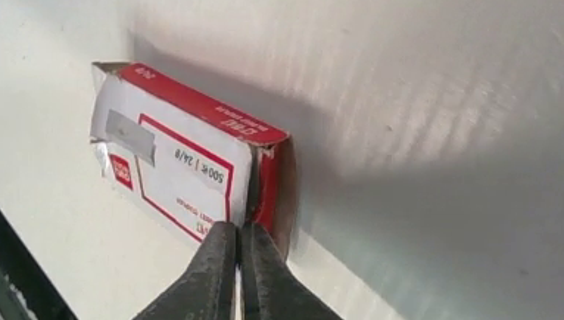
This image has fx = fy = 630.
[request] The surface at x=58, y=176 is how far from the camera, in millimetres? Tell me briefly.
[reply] Measured from the camera, the surface at x=58, y=176 is 261 mm away.
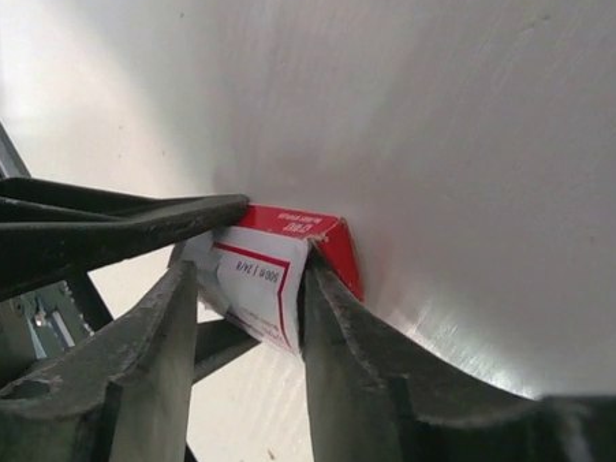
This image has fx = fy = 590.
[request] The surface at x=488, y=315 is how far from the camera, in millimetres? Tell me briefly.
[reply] Measured from the camera, the surface at x=488, y=315 is 125 mm away.
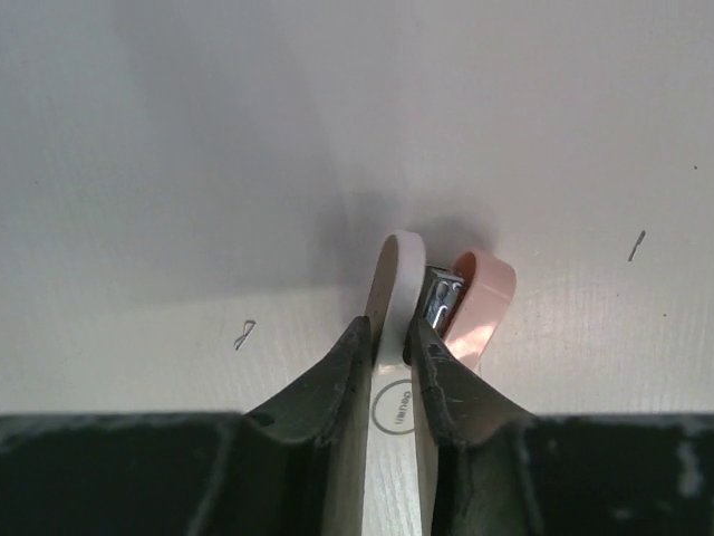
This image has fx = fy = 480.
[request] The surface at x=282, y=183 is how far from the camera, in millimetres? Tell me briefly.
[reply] Measured from the camera, the surface at x=282, y=183 is 154 mm away.
